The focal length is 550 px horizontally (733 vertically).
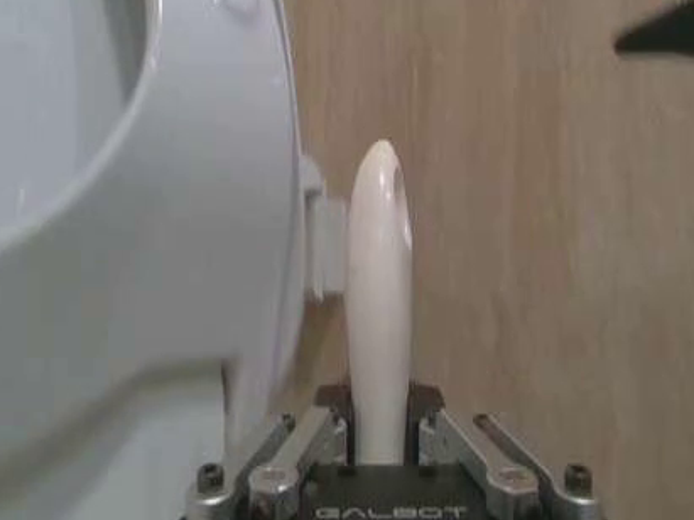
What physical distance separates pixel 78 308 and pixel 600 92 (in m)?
0.450

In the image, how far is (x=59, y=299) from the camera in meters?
0.235

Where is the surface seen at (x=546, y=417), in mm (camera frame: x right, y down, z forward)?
(186, 111, 513)

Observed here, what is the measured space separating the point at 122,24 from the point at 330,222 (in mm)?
371

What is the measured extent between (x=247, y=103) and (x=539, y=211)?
33.9cm

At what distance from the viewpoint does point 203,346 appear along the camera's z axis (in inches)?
11.49

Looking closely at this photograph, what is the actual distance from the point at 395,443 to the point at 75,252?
152mm

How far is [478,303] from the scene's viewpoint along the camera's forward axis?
1.861ft

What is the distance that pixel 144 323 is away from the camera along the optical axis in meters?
0.266

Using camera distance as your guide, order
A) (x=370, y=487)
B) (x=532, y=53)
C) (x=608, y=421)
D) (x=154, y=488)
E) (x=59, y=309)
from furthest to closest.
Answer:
(x=532, y=53)
(x=608, y=421)
(x=154, y=488)
(x=59, y=309)
(x=370, y=487)

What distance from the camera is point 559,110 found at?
0.519m

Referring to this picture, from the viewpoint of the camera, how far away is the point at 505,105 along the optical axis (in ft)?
1.830

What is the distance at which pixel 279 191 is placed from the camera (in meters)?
0.306

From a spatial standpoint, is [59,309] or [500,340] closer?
[59,309]

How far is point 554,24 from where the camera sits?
526 millimetres

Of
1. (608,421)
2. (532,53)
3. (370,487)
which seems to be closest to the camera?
(370,487)

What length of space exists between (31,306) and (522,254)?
43.4 centimetres

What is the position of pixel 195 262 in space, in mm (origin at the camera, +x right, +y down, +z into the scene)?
(-77, 1, 277)

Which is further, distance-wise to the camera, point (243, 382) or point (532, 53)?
point (532, 53)

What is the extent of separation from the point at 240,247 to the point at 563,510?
0.680 ft

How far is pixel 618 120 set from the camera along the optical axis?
0.481 meters

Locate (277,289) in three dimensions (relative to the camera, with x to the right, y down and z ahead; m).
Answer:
(-0.040, 0.013, 0.315)
